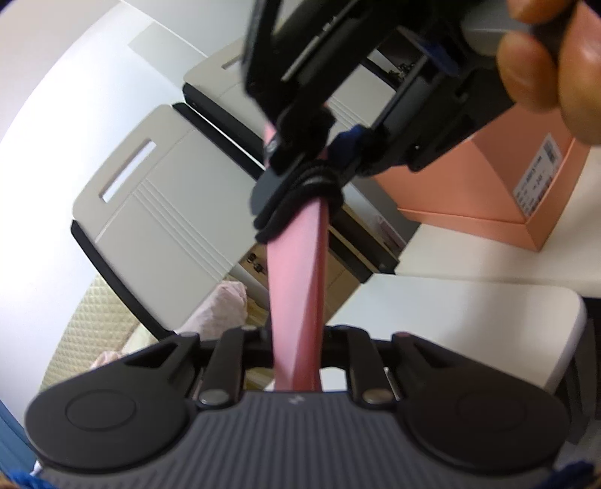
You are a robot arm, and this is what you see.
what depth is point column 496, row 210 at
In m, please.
0.210 meters

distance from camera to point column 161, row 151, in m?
0.452 meters

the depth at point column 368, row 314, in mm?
378 millimeters

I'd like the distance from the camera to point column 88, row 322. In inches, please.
45.9 inches

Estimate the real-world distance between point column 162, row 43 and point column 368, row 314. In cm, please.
184.3 centimeters

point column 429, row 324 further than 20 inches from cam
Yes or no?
no

